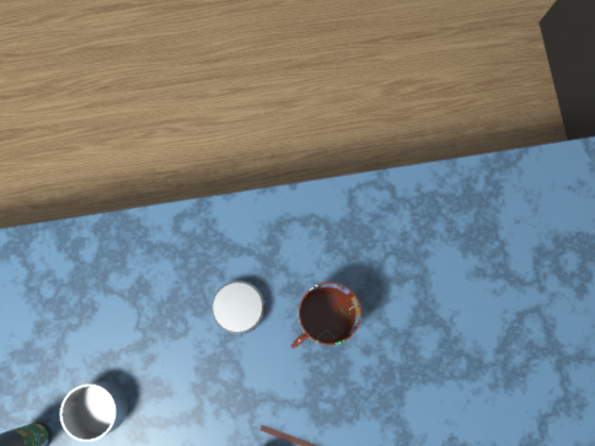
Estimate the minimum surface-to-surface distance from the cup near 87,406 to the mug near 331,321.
27.7 centimeters
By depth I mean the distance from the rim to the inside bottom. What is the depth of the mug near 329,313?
10.2 centimeters
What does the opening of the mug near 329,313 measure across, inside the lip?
8.6 centimeters
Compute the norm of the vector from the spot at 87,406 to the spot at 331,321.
41.4 centimeters
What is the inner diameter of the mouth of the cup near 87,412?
7.9 centimeters
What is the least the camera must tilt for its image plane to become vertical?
77 deg
